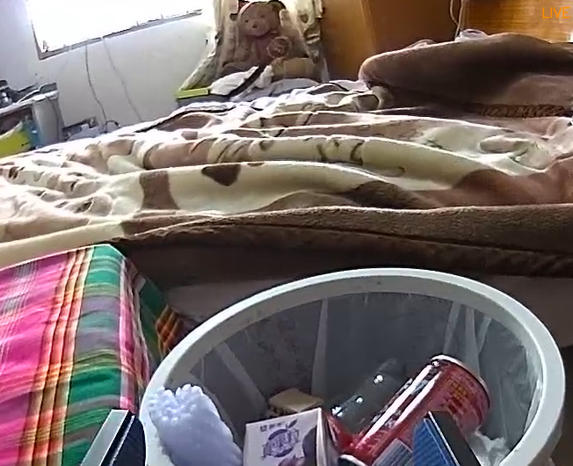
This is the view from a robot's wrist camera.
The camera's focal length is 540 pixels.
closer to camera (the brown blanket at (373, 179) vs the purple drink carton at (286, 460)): the purple drink carton
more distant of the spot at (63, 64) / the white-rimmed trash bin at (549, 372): the spot at (63, 64)
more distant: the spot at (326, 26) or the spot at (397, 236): the spot at (326, 26)
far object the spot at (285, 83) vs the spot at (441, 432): the spot at (285, 83)
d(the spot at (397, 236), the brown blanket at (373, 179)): 14 centimeters
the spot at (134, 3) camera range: 260 centimeters
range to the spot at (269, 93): 243 centimeters
